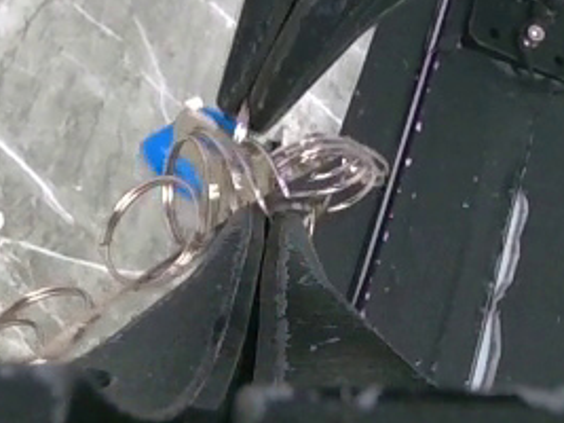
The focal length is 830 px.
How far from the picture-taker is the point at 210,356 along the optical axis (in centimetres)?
8.5

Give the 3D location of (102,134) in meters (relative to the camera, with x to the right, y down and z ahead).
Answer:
(-0.086, -0.037, 0.396)

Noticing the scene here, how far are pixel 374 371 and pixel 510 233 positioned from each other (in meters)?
0.359

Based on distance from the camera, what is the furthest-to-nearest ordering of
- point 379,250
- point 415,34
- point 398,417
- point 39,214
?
point 415,34, point 379,250, point 39,214, point 398,417

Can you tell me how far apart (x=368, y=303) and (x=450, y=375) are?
0.052m

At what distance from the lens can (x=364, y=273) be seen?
407mm

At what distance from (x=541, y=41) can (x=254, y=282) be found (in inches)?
14.90

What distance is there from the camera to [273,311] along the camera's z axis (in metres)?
0.098

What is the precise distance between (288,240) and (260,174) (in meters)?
0.035

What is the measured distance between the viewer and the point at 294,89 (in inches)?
6.00

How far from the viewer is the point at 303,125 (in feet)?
1.370

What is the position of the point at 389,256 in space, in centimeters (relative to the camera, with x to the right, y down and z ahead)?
(5.3, 2.2, 41.0)

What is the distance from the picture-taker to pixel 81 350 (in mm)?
377

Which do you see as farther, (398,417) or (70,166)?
(70,166)

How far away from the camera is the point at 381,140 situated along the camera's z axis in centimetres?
42.5

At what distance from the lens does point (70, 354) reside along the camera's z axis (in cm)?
37.5

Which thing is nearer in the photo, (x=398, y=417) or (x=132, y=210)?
(x=398, y=417)

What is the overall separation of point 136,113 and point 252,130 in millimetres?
249

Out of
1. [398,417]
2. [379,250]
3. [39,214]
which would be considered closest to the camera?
[398,417]

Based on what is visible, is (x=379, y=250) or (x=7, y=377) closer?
(x=7, y=377)

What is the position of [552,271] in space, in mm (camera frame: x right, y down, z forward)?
(138, 30, 423)

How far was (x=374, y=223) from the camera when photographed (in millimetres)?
415
